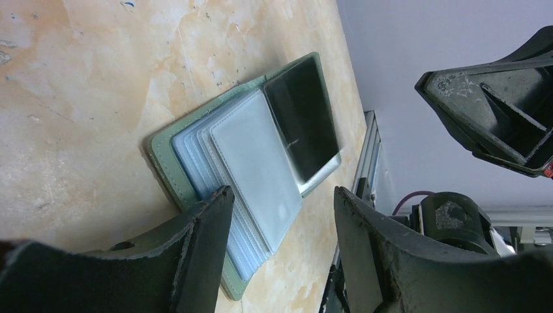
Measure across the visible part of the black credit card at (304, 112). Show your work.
Physical span ≈ 8.6 cm
Endpoints: (287, 65), (324, 165)
Apparent span = √((324 - 287)² + (165 - 65)²) = 107 px
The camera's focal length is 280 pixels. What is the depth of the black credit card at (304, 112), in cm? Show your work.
Depth = focal length × physical span / apparent span = 280 × 8.6 / 107 = 22.5 cm
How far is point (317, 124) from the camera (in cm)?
22.7
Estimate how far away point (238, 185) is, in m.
0.155
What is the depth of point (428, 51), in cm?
50.0
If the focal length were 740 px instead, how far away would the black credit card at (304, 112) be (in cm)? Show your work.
Depth = focal length × physical span / apparent span = 740 × 8.6 / 107 = 59.5 cm
